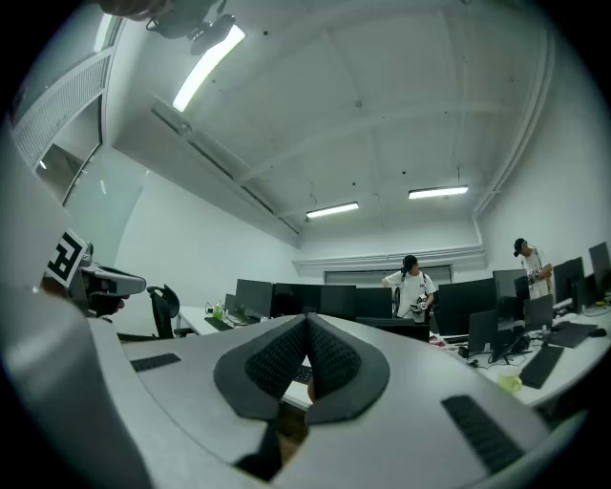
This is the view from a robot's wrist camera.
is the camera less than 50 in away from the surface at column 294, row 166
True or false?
false
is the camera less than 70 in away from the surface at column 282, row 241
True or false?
false
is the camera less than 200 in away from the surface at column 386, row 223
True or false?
true
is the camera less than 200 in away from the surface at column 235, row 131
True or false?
true
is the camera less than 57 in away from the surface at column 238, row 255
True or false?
false
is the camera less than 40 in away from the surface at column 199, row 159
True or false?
false
